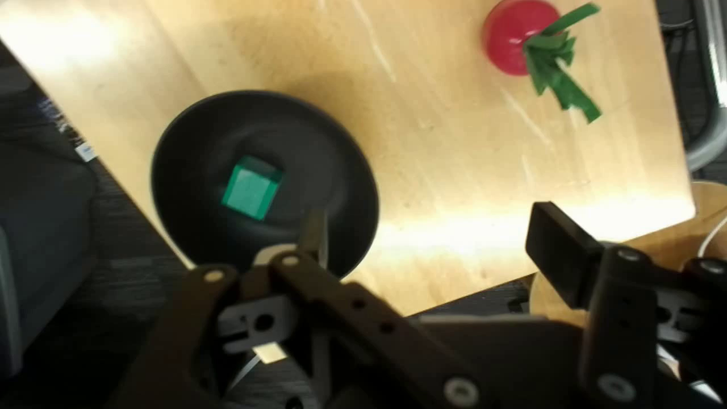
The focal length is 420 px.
How far is point (661, 299) from where the picture was taken?
=> Roughly 11.2 centimetres.
For the log: distance between point (19, 161) and point (134, 36)?
=> Approximately 111.1 centimetres.
How far do you reckon point (661, 299) is from point (69, 174)?
=> It comes to 140.2 centimetres.
How far is point (53, 62) from where the picture was taken?
=> I'd estimate 35.4 centimetres.
the depth at point (54, 338)?
=> That's 150.2 centimetres.
distance from camera to point (134, 36)?
=> Somewhere near 34.0 centimetres.
Which is closest to the camera between point (669, 188) and point (69, 174)?
=> Point (669, 188), I think.
